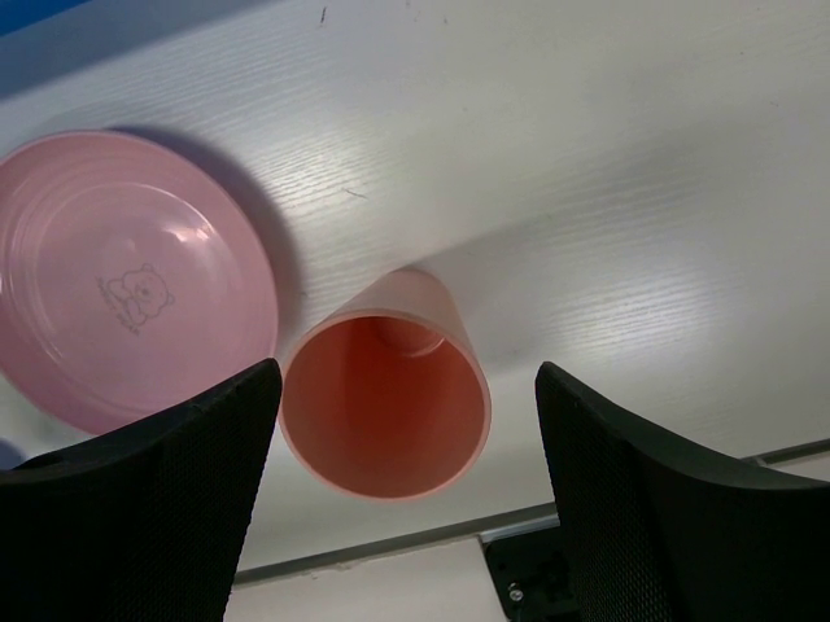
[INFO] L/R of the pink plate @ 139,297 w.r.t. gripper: Left
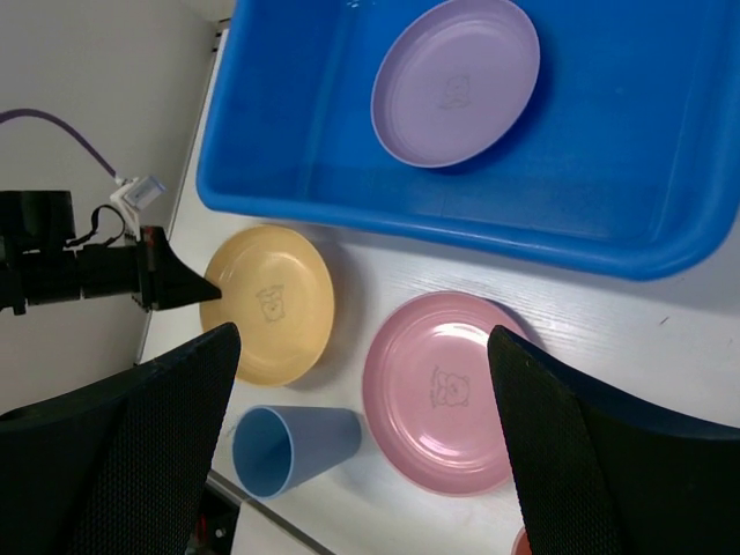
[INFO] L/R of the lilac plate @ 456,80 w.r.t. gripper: Right
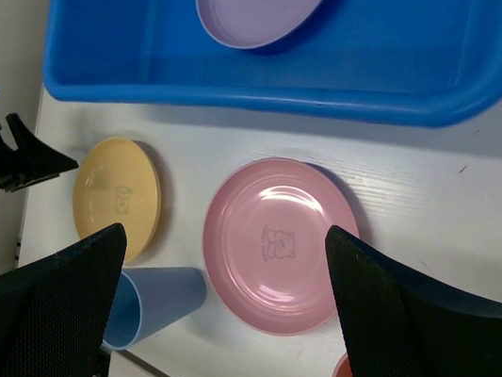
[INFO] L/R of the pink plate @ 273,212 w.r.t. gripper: Right
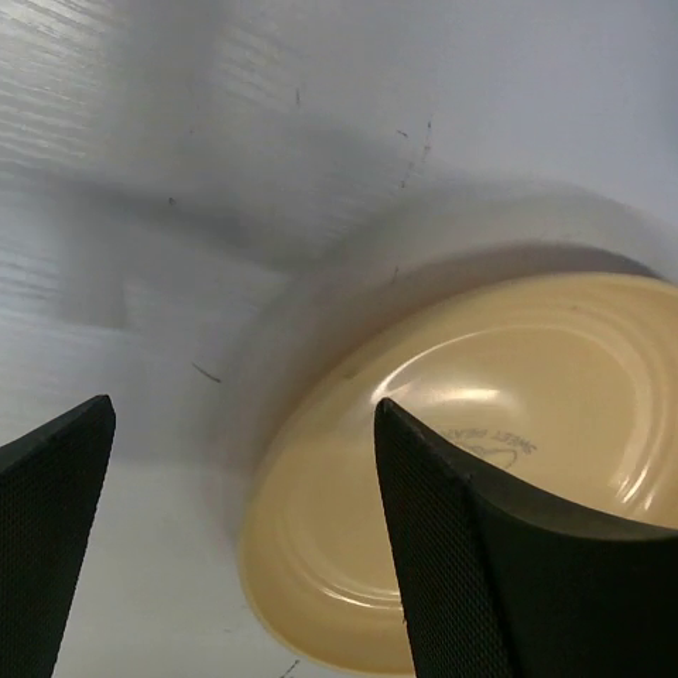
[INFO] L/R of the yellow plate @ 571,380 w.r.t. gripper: Right
